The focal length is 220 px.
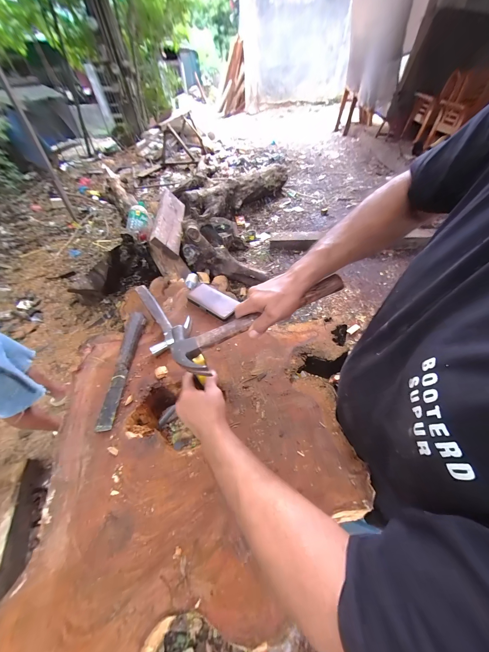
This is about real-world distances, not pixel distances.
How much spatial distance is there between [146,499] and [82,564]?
0.105 m

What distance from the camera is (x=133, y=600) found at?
303mm

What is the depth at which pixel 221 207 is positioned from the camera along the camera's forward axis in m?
2.533

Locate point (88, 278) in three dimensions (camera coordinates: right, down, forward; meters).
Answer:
(-1.292, -0.395, 1.825)

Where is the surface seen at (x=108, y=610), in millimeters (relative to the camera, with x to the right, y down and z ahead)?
(-184, 384, 297)

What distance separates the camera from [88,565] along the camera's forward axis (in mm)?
323

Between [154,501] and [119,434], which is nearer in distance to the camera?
[154,501]

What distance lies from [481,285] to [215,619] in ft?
1.591

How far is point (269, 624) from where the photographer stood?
276mm

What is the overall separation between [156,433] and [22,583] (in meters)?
0.246

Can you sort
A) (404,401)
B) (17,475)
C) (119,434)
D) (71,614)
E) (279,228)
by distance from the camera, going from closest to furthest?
1. (404,401)
2. (71,614)
3. (119,434)
4. (17,475)
5. (279,228)

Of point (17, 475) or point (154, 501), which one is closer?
point (154, 501)

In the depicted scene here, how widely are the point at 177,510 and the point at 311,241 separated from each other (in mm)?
2475

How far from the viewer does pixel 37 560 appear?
337 millimetres

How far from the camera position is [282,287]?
35.6cm

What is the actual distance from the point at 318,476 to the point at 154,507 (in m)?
0.279

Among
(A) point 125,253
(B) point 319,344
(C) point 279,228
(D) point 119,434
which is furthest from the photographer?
(C) point 279,228

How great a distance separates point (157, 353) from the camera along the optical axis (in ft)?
1.806

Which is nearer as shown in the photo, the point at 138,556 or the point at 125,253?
the point at 138,556

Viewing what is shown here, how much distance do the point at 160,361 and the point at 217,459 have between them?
31.5 centimetres

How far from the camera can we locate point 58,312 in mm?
1992

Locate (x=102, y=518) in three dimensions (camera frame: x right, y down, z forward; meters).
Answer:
(-0.233, 0.316, 0.360)

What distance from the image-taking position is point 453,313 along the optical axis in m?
0.186
